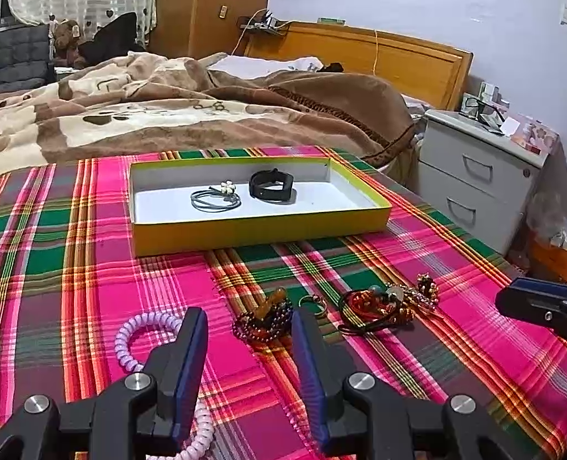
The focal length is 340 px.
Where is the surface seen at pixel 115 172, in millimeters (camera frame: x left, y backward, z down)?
(230, -424, -80)

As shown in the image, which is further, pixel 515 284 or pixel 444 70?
pixel 444 70

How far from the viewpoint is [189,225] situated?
0.287 metres

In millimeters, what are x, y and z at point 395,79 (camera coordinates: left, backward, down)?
(-516, -1372, -672)

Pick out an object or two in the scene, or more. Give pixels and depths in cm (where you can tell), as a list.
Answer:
- brown blanket (124, 112)
- grey hair tie (216, 198)
- yellow tray (257, 231): 32.0 cm
- black band (272, 184)
- pink coil tie (190, 450)
- dark bead bracelet (265, 320)

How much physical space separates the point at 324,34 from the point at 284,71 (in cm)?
58.7

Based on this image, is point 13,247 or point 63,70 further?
point 63,70

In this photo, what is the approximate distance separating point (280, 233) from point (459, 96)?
4.055 ft

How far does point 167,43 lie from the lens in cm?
207.4

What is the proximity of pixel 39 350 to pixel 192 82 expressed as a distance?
4.373 feet

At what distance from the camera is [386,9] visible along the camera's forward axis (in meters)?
1.375

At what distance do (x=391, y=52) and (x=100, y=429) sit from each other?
1648 millimetres

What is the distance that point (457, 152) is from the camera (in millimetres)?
921

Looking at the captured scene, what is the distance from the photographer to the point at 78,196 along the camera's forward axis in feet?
1.169

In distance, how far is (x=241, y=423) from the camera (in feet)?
0.566

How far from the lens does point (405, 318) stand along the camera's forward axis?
0.860ft

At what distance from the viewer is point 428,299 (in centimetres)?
29.3

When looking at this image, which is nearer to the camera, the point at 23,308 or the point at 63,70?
the point at 23,308
